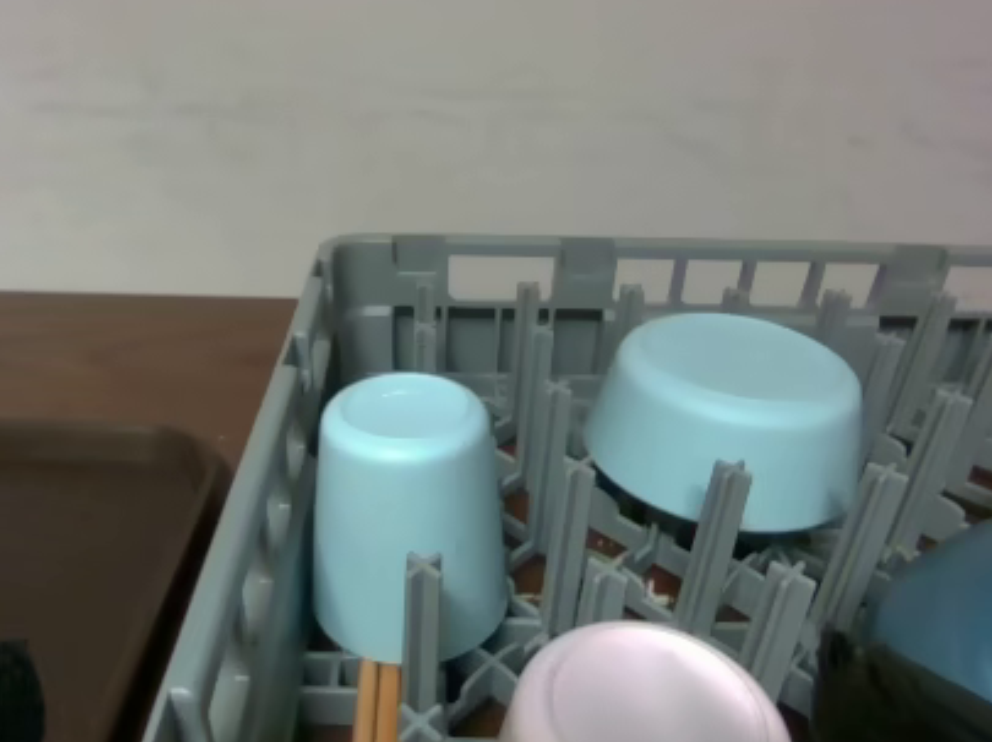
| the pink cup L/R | right |
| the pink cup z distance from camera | 155 millimeters |
